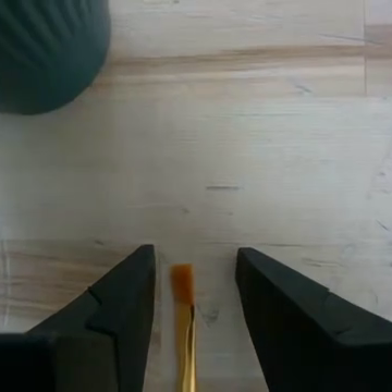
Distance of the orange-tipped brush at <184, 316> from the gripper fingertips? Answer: 17 mm.
